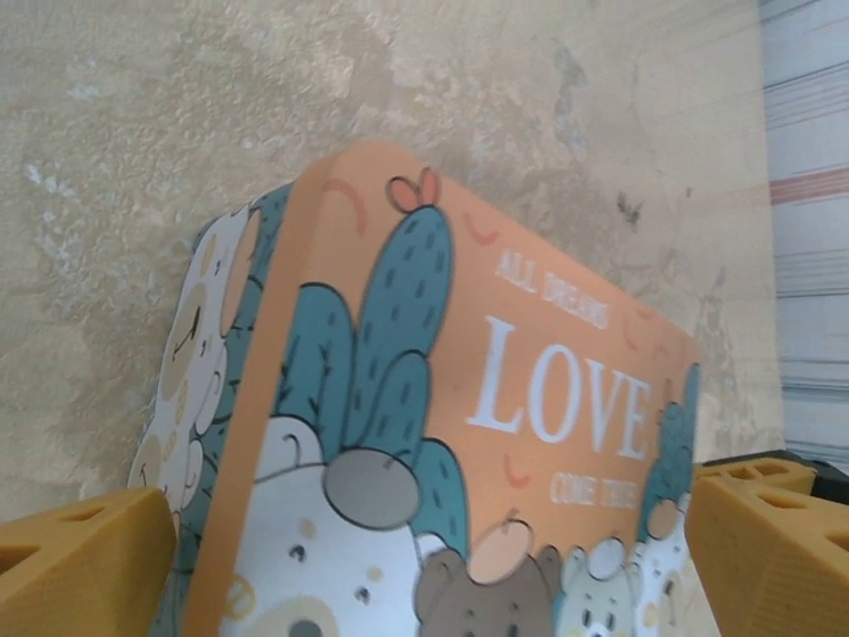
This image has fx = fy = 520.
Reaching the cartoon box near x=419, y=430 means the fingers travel 1 millimetre left, 7 millimetres up and 12 millimetres forward.
